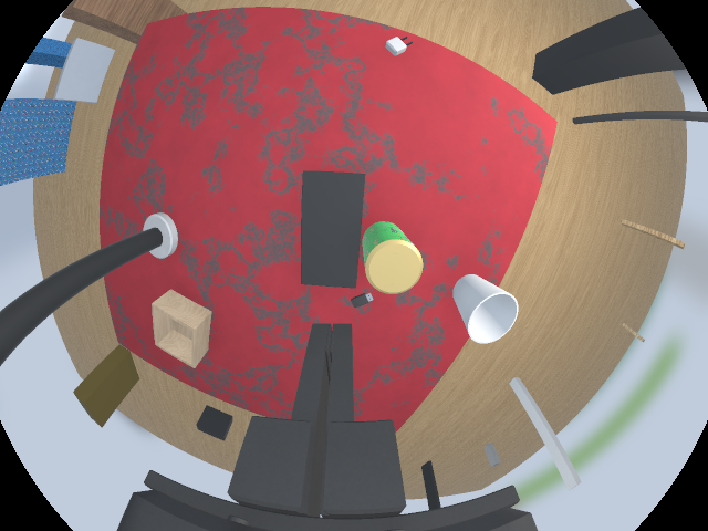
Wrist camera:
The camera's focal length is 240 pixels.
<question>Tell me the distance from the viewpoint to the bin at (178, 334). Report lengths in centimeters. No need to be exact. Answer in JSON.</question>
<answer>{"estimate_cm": 44}</answer>
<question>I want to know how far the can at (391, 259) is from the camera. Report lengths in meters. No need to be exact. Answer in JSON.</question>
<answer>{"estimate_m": 0.26}</answer>
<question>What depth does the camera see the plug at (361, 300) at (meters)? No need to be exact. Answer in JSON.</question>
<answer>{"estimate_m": 0.41}</answer>
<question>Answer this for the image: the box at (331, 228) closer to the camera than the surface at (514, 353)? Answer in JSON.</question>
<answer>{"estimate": true}</answer>
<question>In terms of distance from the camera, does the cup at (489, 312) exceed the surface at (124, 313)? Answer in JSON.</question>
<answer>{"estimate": false}</answer>
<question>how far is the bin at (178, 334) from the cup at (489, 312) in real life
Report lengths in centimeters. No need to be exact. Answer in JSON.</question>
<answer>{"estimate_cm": 66}</answer>
